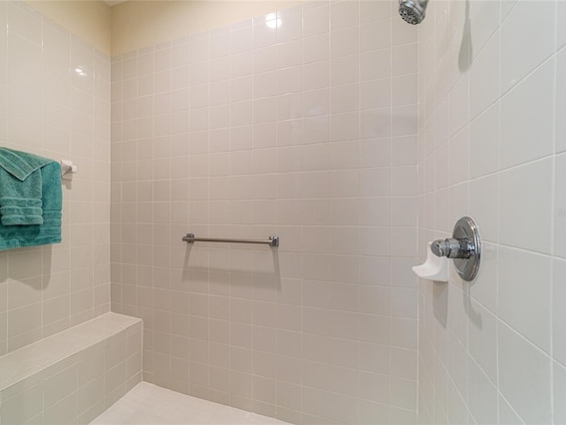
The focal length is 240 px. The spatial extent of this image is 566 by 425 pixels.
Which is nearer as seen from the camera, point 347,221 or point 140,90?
point 347,221

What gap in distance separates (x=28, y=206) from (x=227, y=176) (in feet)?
3.24

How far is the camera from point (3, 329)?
3.73 ft

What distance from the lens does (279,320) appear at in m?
1.30

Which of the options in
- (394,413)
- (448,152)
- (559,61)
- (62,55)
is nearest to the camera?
(559,61)

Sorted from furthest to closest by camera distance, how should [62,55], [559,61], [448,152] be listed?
[62,55], [448,152], [559,61]

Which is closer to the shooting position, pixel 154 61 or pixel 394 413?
pixel 394 413

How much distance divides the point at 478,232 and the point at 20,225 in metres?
1.86

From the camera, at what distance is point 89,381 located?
1261mm

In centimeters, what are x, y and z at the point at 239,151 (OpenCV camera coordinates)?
(-25, -35, 136)

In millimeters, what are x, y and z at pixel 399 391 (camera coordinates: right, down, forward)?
(542, 840, 1150)

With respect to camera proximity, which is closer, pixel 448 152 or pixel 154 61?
pixel 448 152

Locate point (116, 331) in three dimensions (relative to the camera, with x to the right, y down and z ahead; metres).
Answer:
(-1.02, 0.72, 1.42)

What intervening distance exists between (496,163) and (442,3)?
648 mm

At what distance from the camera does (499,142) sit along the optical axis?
505mm

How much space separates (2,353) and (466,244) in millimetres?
1997

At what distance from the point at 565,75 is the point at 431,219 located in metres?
0.66

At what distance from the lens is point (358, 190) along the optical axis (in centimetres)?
119

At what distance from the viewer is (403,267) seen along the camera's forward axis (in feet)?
3.75

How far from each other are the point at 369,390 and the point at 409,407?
178mm

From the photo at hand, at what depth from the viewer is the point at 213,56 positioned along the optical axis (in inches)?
55.3

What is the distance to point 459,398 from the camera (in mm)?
689

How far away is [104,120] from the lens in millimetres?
1609
